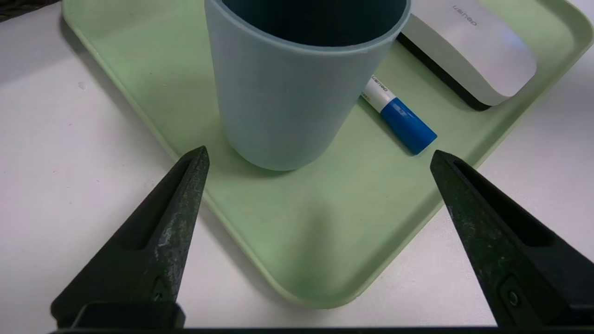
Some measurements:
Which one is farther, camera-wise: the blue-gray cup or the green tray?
the green tray
